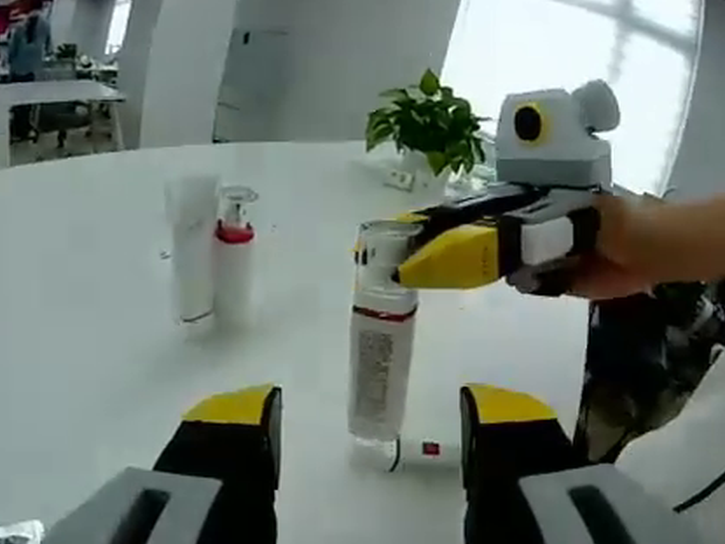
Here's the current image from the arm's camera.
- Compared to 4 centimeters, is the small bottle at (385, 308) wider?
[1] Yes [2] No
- [2] No
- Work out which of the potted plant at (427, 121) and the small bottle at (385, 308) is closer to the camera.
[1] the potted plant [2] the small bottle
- [2] the small bottle
